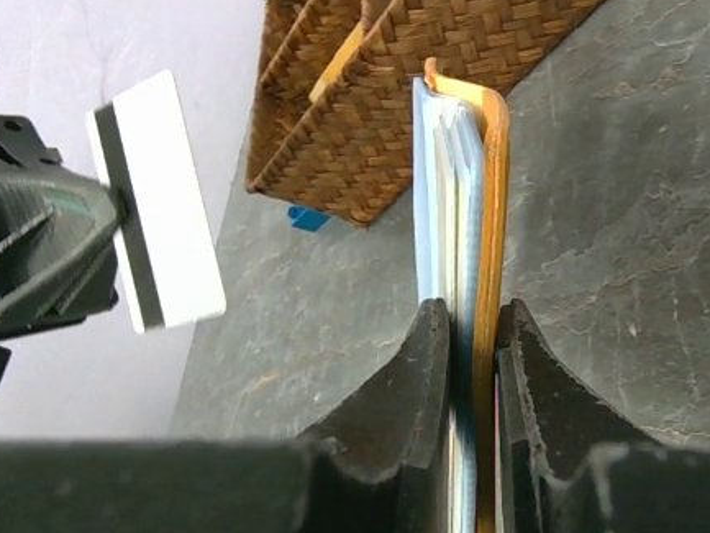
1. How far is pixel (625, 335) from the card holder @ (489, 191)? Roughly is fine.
about 0.15 m
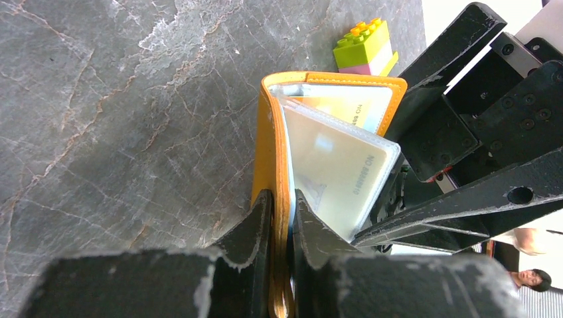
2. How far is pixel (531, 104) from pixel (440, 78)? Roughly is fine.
about 0.04 m
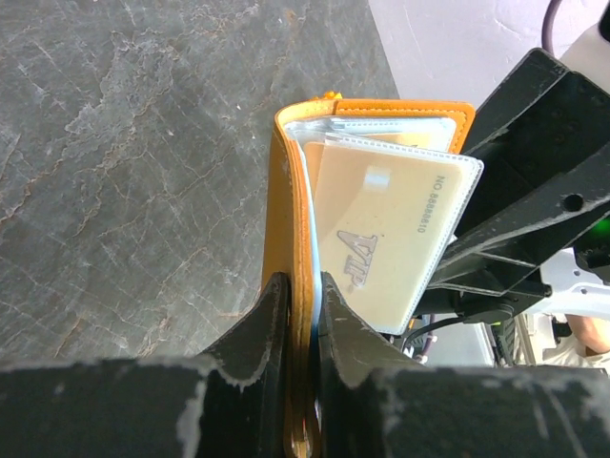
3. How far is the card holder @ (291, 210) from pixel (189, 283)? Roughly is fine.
about 0.14 m
